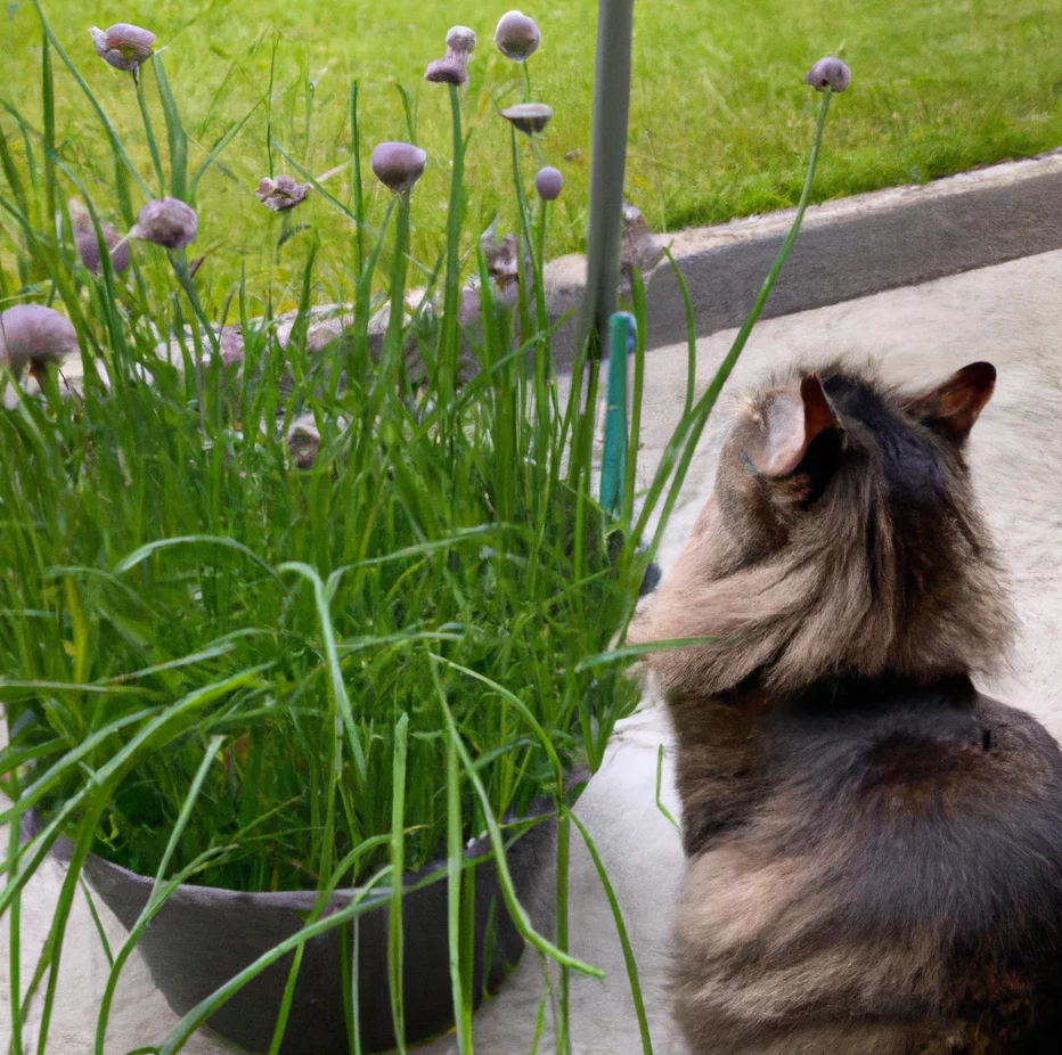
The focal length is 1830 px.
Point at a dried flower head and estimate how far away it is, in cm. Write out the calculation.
Position in the image: (92, 243)
Edges: (67, 203), (122, 270)
Apparent size = sqrt((122 - 67)**2 + (270 - 203)**2) = 87 px
Physical size ~ 3.8 cm
Depth = focal length * physical size / apparent size = 1830 * 3.8 / 87 = 79.9 cm
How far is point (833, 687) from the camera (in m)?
0.830
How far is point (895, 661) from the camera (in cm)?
82.3
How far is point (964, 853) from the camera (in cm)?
75.6
